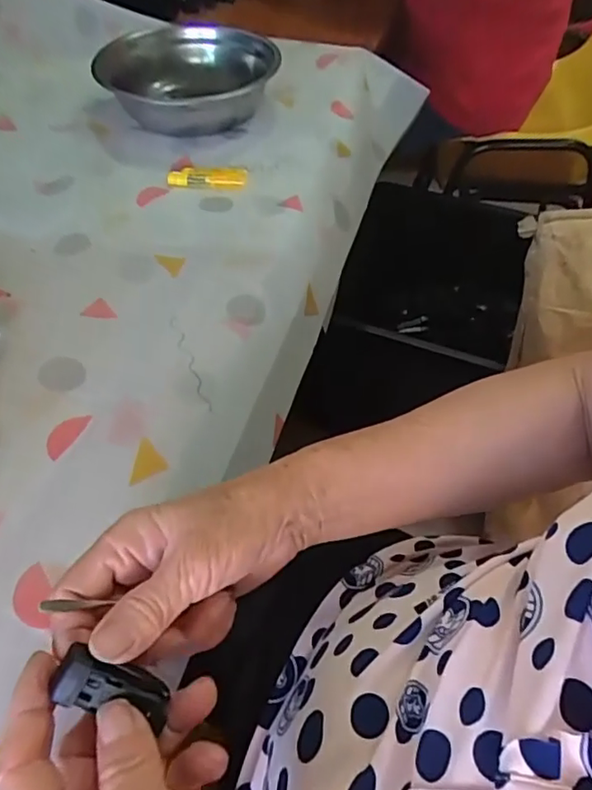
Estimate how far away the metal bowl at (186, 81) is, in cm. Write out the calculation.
Edge pixels: (91, 66), (280, 66)
Real span ≈ 22.6 cm
Span in the image = 280 − 91 = 189 px
Focal length ≈ 550 px
Depth = focal length × real span ÷ span in the image = 550 × 22.6 ÷ 189 = 65.8 cm
